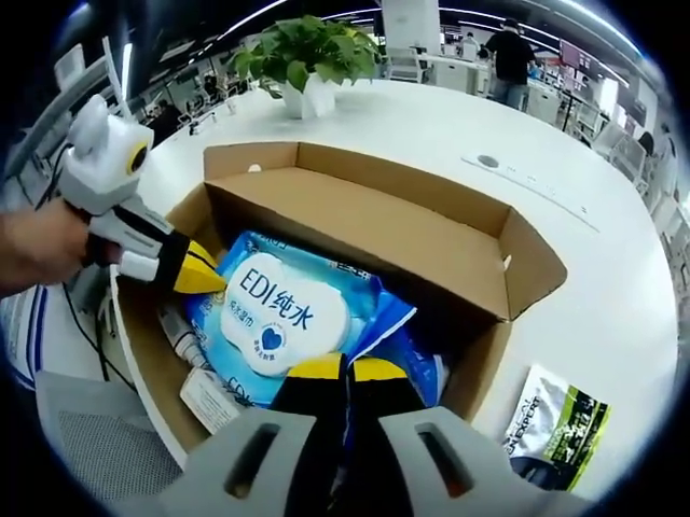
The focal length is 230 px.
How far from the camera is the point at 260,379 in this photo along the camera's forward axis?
12.3cm

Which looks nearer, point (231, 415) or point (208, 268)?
point (231, 415)

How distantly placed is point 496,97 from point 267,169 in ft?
9.086

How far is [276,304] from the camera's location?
0.479 feet

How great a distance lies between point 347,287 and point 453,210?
0.158 metres

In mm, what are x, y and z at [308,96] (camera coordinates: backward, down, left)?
(-471, -404, 94)

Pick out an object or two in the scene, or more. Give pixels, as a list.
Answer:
- green sachet (555, 425)

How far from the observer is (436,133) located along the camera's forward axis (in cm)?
39.4

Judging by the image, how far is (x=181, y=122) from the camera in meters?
3.431

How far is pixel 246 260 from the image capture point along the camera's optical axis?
0.180 meters

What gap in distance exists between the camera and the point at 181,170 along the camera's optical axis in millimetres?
492

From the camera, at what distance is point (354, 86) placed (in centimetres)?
74.2

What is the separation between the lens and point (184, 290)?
0.147m

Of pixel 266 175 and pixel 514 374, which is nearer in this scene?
pixel 514 374

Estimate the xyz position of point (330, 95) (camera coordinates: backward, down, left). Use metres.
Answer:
(-0.511, -0.438, 0.042)

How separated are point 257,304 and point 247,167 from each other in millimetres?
188

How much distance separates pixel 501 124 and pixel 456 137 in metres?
0.236

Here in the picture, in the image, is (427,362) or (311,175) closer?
(427,362)
